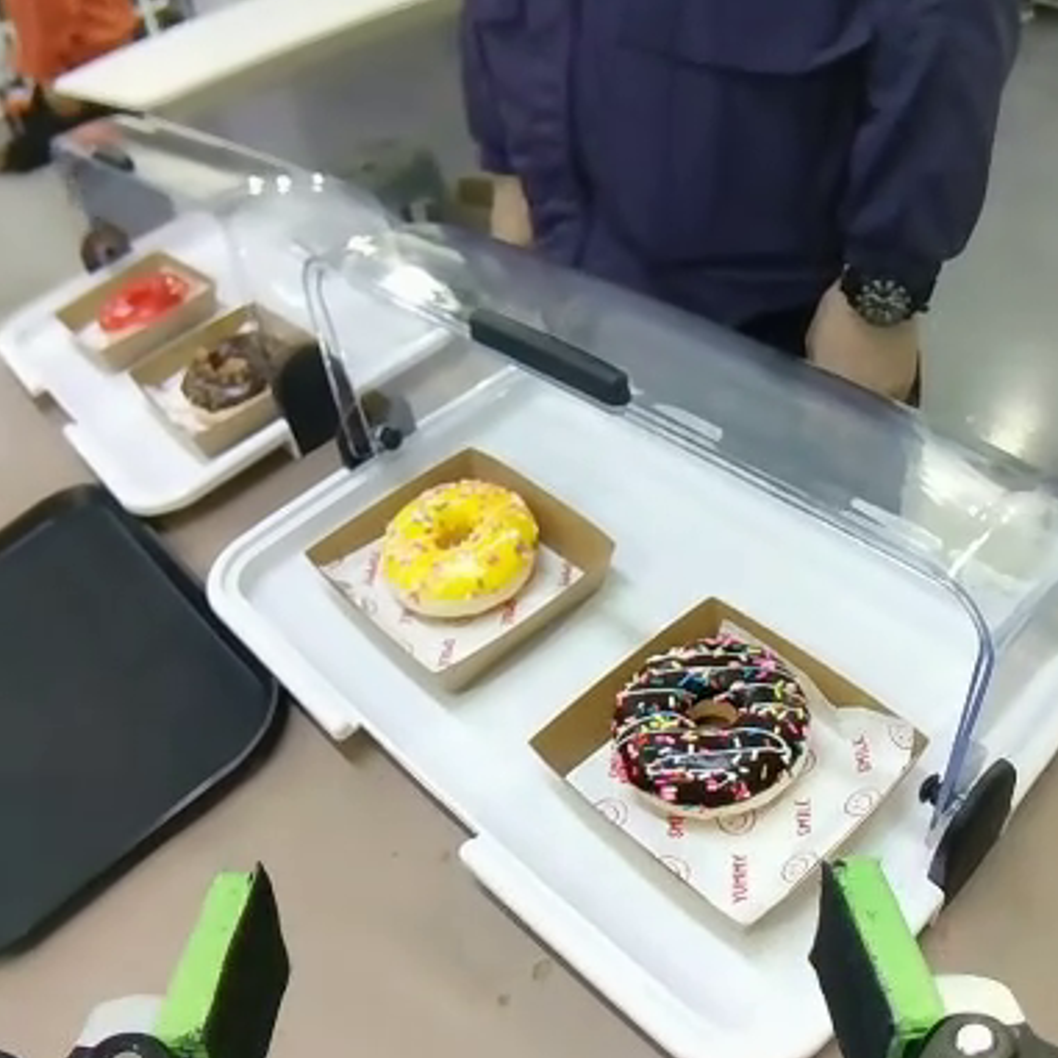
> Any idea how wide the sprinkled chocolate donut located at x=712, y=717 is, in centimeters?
8.9
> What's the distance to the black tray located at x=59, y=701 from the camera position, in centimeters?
56.2
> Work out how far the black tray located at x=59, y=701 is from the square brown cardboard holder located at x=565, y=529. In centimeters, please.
33.8
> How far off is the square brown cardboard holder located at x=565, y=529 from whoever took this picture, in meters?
0.585
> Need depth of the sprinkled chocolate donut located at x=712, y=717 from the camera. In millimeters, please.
460
